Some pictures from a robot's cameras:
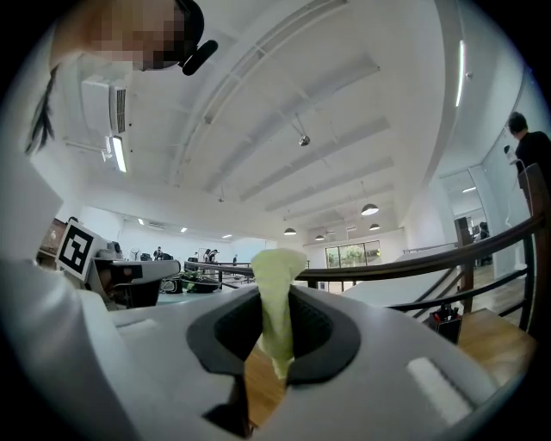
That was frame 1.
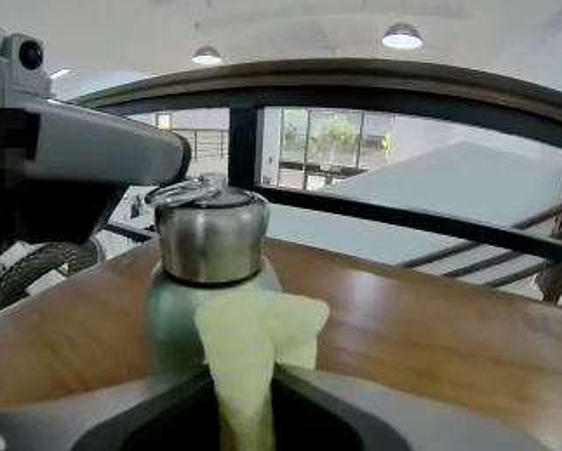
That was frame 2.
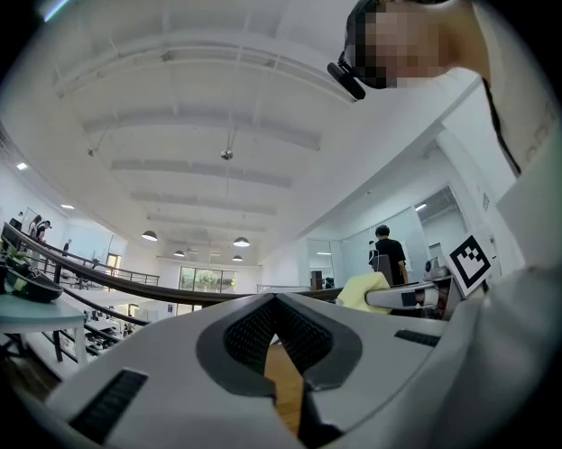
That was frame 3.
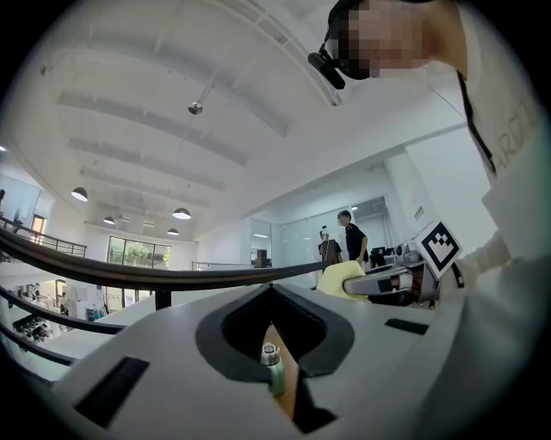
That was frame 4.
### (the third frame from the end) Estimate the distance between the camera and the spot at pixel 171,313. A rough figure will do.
10 cm

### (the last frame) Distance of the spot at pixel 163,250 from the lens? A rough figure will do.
533 cm

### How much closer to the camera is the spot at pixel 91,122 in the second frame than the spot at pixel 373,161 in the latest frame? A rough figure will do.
138 cm

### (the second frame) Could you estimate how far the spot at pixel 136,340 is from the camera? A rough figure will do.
20 cm

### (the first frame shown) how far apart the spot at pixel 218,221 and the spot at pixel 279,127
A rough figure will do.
459 cm

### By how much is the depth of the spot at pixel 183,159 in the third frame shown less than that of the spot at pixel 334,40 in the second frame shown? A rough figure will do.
260 cm

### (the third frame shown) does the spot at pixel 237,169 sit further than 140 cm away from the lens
yes

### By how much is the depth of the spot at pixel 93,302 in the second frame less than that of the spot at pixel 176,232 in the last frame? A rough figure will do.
511 cm

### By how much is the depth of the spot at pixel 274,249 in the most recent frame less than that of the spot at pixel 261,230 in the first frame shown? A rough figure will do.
197 cm

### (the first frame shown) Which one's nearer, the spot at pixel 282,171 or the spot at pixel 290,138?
the spot at pixel 290,138

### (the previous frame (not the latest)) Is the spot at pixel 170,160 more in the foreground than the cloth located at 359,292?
no

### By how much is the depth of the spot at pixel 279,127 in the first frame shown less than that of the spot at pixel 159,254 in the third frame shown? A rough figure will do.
337 cm

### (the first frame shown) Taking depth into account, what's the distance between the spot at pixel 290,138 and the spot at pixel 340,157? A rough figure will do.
165 cm

